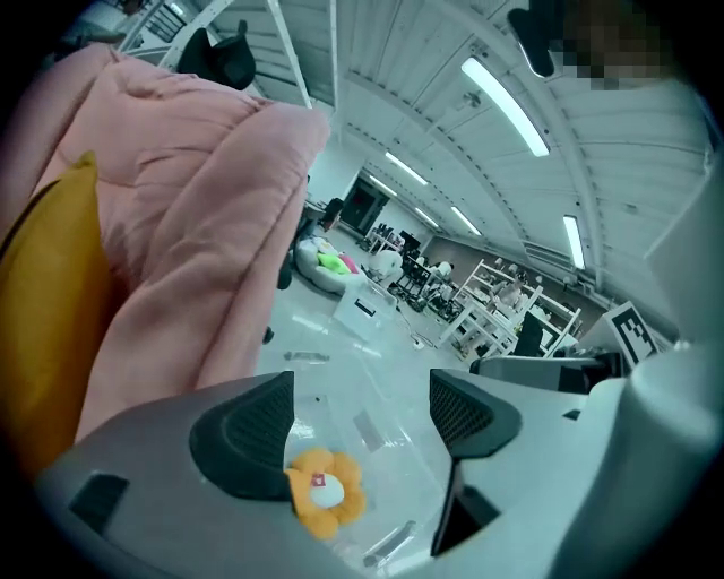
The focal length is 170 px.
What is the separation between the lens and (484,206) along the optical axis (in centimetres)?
340.6

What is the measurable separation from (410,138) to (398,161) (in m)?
0.625

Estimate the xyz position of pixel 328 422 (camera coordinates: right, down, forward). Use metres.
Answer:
(-0.152, 0.578, 0.617)

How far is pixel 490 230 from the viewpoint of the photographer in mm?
4236

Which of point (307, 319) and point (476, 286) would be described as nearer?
point (307, 319)

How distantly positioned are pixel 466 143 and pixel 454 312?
3737mm

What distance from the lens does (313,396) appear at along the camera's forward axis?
0.693m

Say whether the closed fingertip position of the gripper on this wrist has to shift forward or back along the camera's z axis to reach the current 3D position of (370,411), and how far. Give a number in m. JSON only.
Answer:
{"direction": "forward", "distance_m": 0.446}

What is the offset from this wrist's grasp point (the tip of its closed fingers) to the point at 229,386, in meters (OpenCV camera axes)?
(-0.062, -0.014, -0.058)

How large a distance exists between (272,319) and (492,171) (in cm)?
387.8

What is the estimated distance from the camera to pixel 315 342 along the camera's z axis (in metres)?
1.022

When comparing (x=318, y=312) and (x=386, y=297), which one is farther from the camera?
(x=386, y=297)

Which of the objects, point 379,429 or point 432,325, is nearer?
point 379,429

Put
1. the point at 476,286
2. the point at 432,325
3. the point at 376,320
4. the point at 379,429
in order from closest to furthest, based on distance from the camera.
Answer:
the point at 379,429 → the point at 376,320 → the point at 432,325 → the point at 476,286

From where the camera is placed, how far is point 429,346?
2029 millimetres

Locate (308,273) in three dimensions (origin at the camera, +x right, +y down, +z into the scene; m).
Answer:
(-0.522, -0.143, 1.556)

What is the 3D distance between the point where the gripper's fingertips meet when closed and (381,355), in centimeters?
130.2

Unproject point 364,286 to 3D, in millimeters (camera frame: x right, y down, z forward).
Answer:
(10, -18, 1897)

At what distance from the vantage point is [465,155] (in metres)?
2.365

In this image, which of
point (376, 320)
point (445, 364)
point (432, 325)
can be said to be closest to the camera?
point (376, 320)

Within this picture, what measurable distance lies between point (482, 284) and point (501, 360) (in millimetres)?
5297

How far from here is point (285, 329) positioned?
37.82 inches

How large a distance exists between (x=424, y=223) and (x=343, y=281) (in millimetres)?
4880

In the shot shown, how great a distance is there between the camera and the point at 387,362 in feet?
4.176

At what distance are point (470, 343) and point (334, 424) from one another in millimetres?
2958

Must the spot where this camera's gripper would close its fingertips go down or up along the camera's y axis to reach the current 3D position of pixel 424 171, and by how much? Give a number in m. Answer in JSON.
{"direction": "up", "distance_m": 3.114}

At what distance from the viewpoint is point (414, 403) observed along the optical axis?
100.9 centimetres
